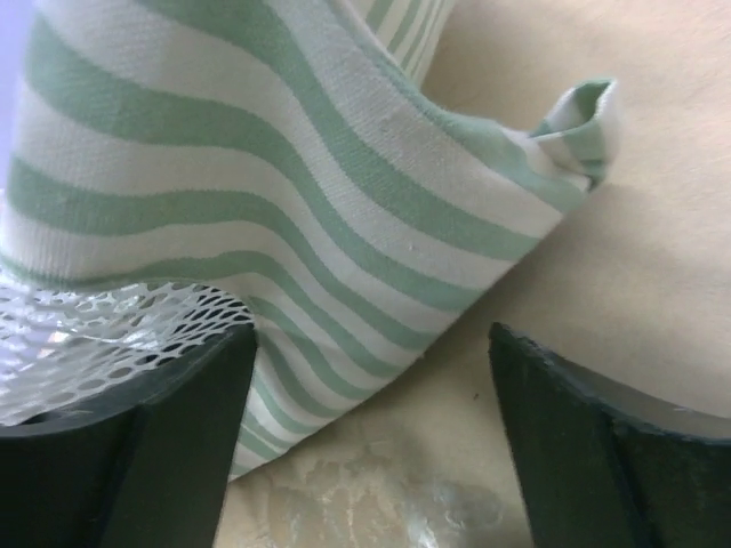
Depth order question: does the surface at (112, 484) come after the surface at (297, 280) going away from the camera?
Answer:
no
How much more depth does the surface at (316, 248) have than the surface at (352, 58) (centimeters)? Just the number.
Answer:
3.3
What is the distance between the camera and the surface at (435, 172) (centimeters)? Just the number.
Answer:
9.9
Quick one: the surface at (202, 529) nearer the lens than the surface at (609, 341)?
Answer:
yes
